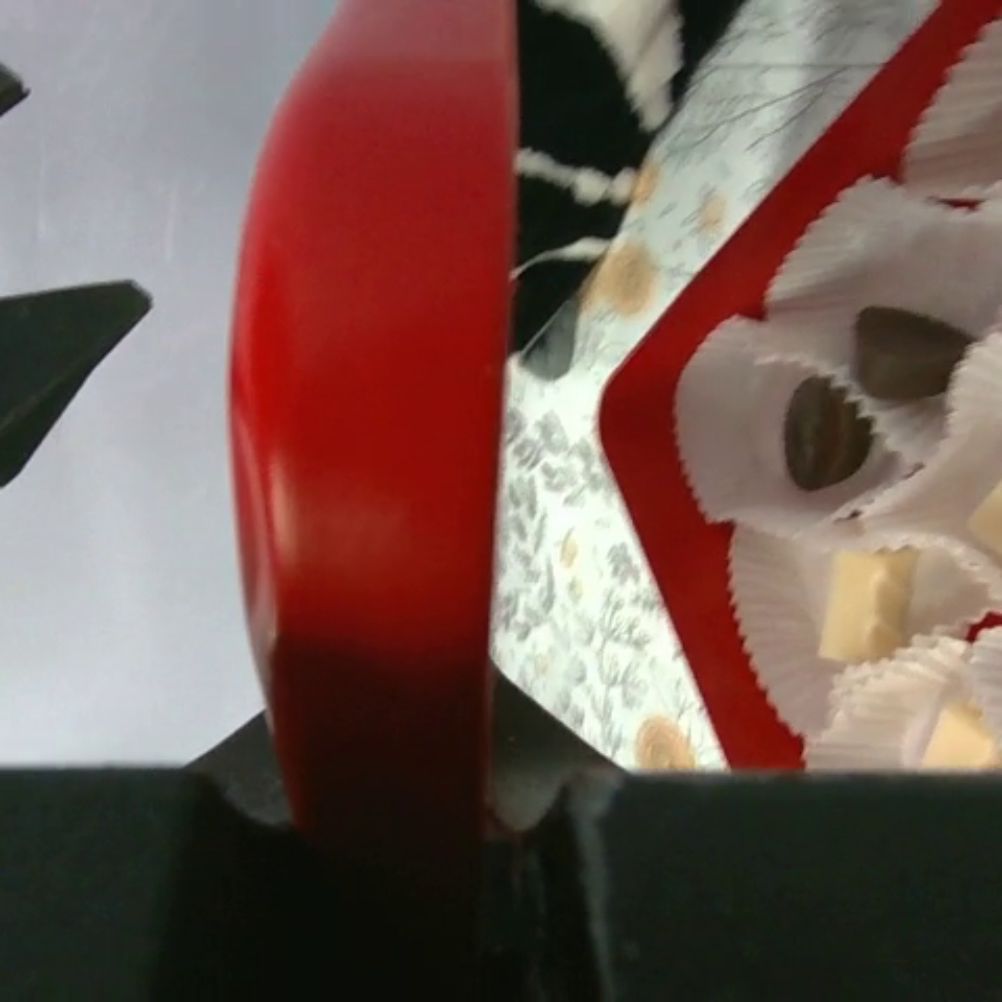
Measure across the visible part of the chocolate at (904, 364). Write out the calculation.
Real size ~ 2.5 cm
Edges: (894, 402), (918, 315)
Size in the image = sqrt((918 - 894)**2 + (402 - 315)**2) = 90 px
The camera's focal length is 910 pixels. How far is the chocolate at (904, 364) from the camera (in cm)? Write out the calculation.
Depth = focal length * real size / size in the image = 910 * 2.5 / 90 = 25.3 cm
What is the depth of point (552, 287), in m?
0.39
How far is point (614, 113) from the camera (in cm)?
32.2
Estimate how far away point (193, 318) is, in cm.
52.0
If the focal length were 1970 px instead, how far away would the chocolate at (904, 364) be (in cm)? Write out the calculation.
Depth = focal length * real size / size in the image = 1970 * 2.5 / 90 = 54.7 cm
